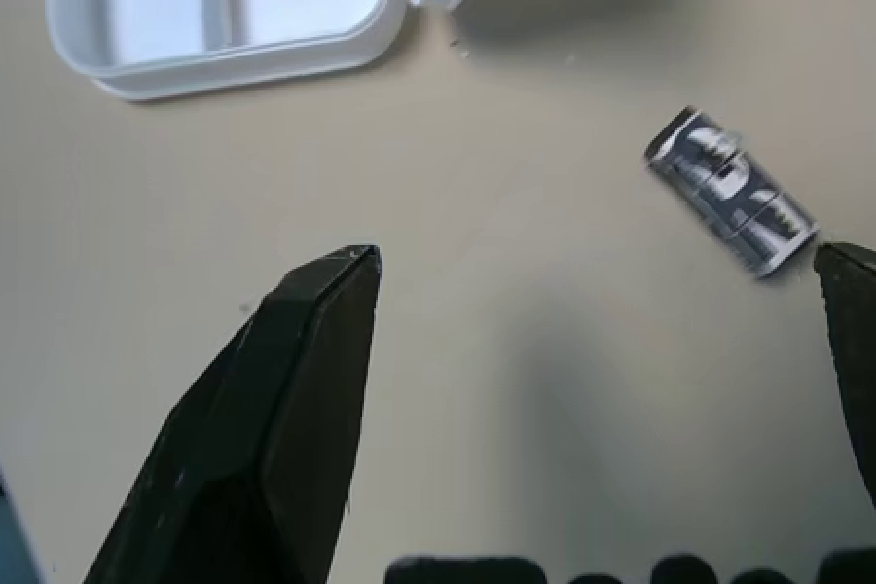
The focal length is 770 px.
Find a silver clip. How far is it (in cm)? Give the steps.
Location: (730, 189)
Opposite edges: (668, 126), (792, 258)
Span in the image = √((792 - 668)² + (258 - 126)²) = 181 px
Real span ≈ 4.3 cm
Depth = focal length · real span / span in the image = 770 · 4.3 / 181 = 18.3 cm
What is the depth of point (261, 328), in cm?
9.5
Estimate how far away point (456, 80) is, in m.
0.199
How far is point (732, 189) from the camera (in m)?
0.181
